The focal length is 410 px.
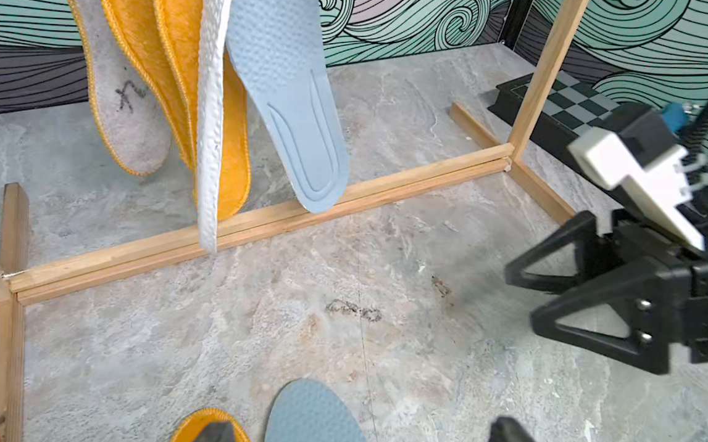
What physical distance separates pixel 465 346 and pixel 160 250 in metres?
0.30

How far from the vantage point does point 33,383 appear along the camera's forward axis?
334 millimetres

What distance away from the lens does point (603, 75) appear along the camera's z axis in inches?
32.23

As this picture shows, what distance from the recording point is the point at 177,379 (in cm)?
35.2

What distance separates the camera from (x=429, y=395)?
0.37 meters

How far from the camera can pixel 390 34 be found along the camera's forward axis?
0.81 m

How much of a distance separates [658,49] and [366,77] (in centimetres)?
52.9

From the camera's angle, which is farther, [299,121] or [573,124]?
[573,124]

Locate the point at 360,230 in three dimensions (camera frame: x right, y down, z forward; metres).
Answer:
(0.008, 0.010, 0.489)

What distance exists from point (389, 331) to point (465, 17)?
0.73m

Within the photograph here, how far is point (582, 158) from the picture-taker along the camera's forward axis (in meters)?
0.25

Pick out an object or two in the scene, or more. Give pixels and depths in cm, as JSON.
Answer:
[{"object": "wooden rack", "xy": [262, 224], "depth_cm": 44.7}]

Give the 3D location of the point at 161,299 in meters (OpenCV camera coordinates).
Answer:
(-0.181, 0.068, 0.396)

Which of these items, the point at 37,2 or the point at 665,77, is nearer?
the point at 37,2

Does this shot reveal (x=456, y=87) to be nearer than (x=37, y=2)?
No

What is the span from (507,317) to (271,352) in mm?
243

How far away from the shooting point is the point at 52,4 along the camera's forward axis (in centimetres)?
51.8

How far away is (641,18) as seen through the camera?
0.73 meters
